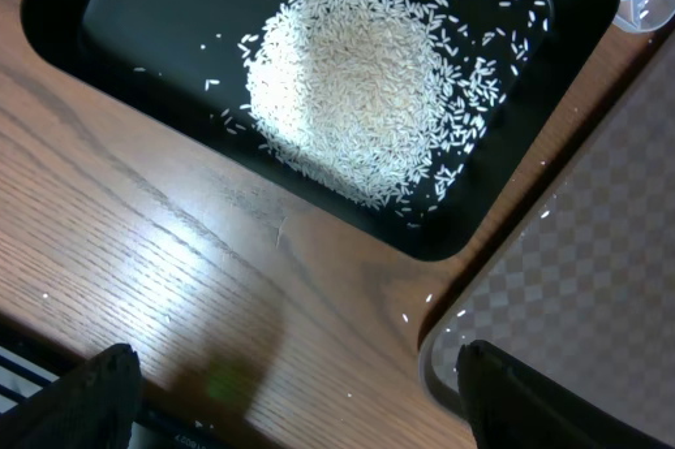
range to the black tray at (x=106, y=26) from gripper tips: 23.9cm
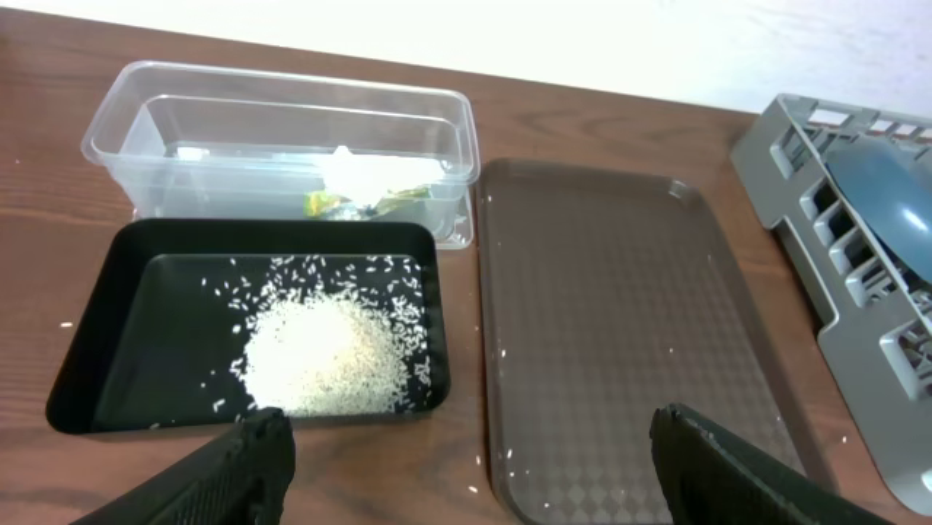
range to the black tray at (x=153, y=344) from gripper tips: 38.6cm
